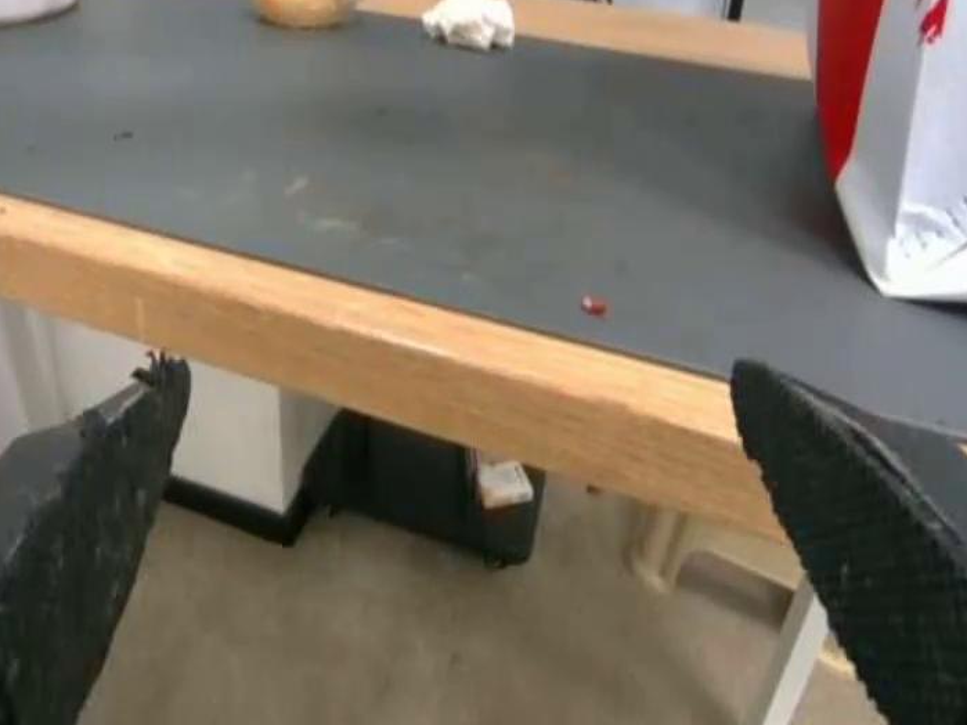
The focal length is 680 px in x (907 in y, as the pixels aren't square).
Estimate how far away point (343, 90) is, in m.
0.40
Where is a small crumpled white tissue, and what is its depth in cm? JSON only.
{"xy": [468, 20], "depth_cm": 50.0}
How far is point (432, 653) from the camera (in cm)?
111.5
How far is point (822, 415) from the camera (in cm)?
10.4
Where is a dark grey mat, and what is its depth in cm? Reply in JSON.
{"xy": [331, 145], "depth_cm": 33.0}
